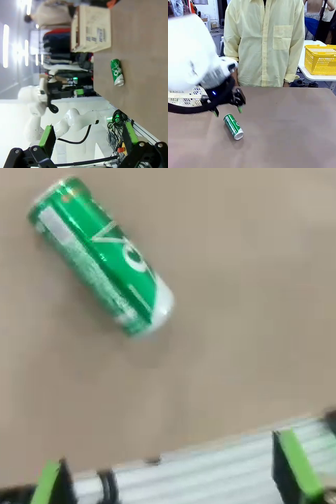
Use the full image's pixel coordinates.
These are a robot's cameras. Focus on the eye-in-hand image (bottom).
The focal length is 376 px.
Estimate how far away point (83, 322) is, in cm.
32.9
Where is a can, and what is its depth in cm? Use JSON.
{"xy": [99, 270], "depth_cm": 27.6}
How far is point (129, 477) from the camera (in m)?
0.527
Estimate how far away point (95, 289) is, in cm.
28.7
